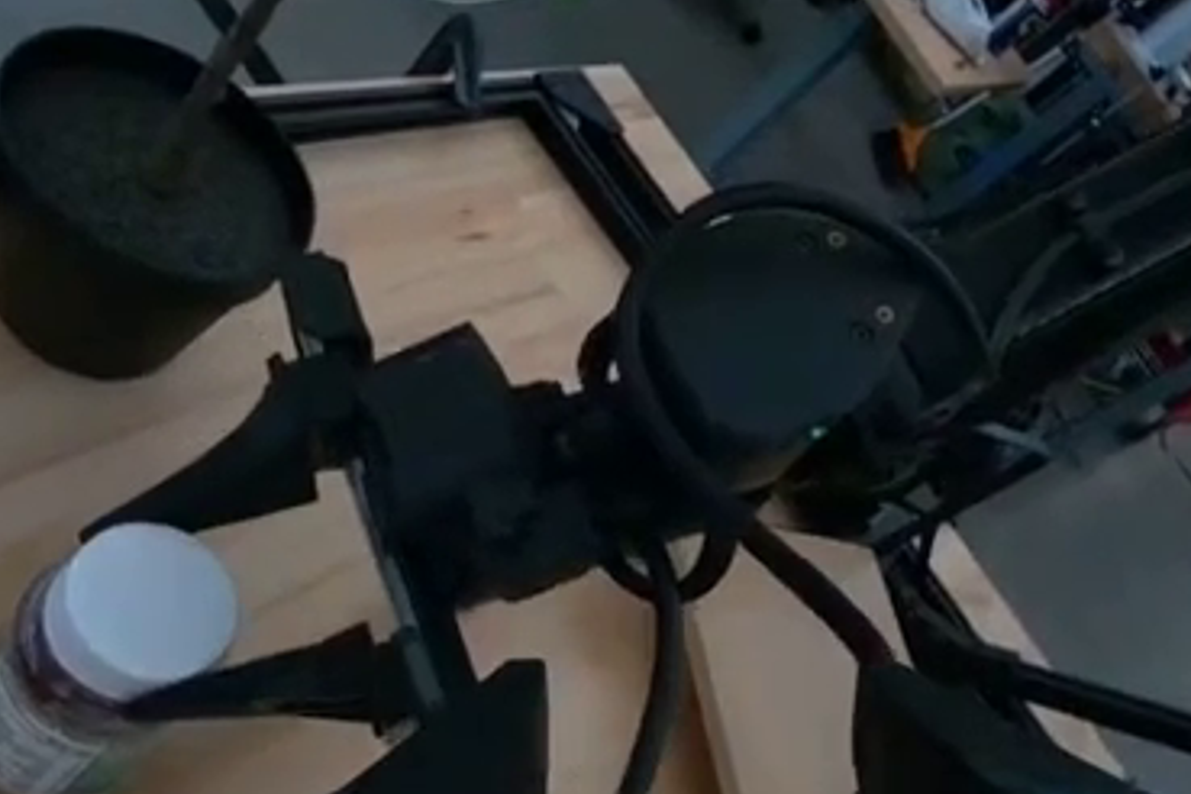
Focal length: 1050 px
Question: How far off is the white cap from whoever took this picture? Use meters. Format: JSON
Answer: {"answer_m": 0.290}

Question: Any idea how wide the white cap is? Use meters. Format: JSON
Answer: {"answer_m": 0.050}

